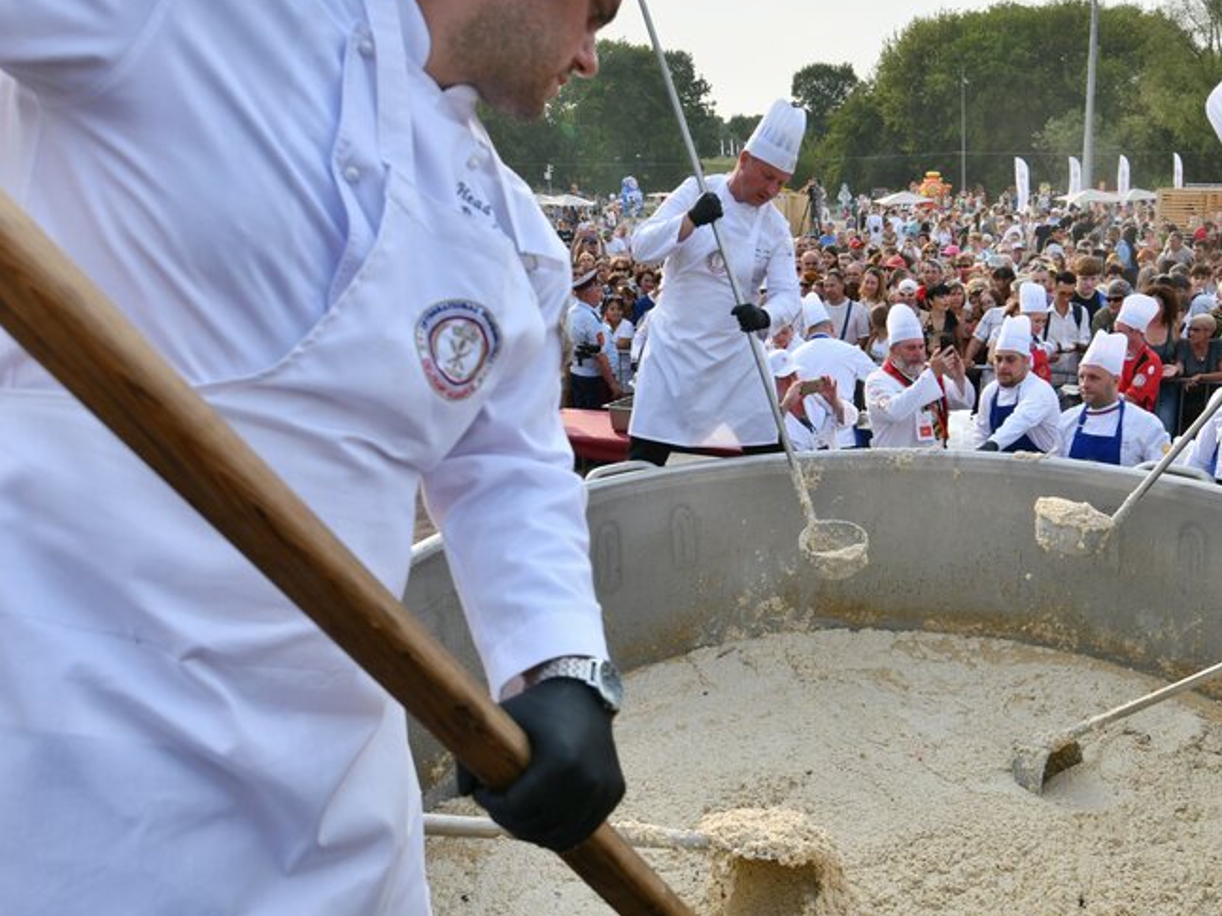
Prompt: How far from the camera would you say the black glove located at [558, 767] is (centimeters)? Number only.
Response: 134.8

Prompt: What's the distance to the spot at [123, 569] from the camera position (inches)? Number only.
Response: 49.8

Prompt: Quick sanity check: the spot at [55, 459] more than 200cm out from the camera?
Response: no

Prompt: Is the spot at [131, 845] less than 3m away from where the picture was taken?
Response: yes

